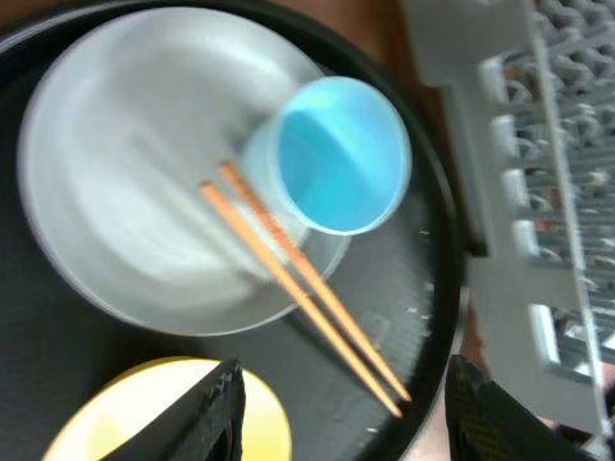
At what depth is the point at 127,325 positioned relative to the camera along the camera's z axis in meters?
0.250

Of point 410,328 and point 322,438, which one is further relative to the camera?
point 410,328

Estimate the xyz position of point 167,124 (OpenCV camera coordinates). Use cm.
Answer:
(-8.1, -6.2, 25.3)

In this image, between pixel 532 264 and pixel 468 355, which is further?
pixel 468 355

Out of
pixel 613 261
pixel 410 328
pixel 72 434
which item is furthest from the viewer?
pixel 613 261

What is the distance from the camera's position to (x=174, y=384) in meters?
0.231

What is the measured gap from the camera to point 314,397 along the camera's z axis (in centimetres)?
30.1

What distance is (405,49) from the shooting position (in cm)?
33.2

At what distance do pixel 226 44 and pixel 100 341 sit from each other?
18.8cm

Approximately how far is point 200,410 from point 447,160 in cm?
33.2

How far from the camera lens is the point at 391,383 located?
12.56 inches

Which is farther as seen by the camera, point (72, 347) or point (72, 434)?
point (72, 347)

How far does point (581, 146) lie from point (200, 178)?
0.379m

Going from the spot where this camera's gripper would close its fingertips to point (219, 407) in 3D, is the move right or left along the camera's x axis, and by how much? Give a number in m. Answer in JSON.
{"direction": "left", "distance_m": 0.025}

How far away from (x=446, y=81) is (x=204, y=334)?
25.3 cm

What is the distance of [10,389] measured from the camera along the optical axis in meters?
0.228

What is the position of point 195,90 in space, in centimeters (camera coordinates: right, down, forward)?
(-6.7, -8.4, 25.8)

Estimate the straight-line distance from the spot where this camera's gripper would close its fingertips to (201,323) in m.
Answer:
0.173

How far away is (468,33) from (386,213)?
167mm

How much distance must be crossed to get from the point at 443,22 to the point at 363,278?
201 millimetres

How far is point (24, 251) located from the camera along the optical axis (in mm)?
229

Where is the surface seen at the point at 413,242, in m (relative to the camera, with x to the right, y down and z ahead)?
(0.087, 0.010, 0.334)

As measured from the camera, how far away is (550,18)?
1.281 ft

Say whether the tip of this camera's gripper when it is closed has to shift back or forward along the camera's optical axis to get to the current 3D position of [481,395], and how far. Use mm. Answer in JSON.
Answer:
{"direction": "back", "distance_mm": 24}

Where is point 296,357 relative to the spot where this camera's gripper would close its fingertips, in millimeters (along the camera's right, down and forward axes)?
(-15, 56, 199)

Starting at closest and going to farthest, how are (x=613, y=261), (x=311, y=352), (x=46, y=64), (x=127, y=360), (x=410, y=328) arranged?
1. (x=46, y=64)
2. (x=127, y=360)
3. (x=311, y=352)
4. (x=410, y=328)
5. (x=613, y=261)

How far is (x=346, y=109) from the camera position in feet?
0.750
